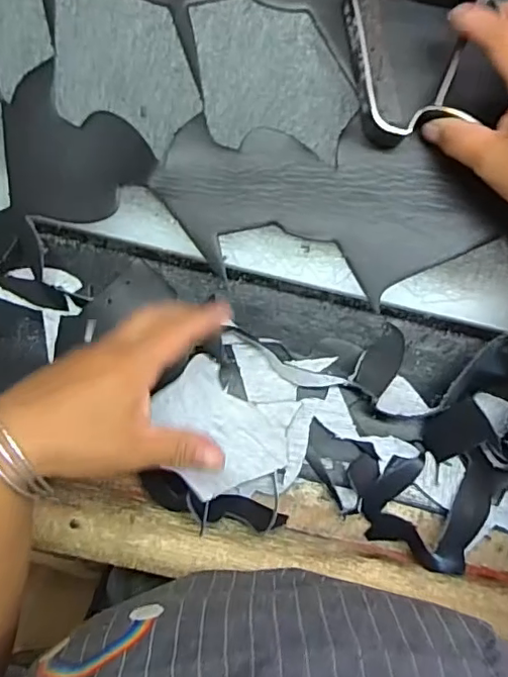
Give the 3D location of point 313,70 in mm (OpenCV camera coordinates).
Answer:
(42, -191, 405)

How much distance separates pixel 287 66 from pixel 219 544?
0.347 meters

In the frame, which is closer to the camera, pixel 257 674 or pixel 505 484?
pixel 257 674

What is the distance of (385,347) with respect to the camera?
43.9cm

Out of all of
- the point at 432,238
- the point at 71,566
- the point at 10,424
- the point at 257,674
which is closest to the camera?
the point at 257,674

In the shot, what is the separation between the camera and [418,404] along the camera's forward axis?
0.426 metres

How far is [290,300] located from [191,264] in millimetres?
84

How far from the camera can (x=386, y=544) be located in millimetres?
437

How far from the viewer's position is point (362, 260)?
408 mm

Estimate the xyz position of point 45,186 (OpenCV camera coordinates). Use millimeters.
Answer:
(-152, -111, 414)

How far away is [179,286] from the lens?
44.9 centimetres

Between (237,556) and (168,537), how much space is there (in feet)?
0.171

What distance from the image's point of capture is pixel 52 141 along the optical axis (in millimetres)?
413

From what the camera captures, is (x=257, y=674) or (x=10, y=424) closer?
(x=257, y=674)

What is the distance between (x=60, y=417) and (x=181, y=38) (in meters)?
0.282

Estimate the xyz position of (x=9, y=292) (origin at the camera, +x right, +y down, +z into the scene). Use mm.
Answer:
(-192, -36, 445)

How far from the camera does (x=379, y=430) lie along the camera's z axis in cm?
43.9

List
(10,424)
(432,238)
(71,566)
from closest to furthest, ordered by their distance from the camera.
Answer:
(10,424) → (432,238) → (71,566)

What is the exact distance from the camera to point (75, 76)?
41.2 cm

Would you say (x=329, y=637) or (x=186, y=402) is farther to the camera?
(x=186, y=402)

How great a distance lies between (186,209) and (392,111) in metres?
0.157

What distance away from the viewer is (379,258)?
40.7cm

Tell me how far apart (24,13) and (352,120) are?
24.9 centimetres
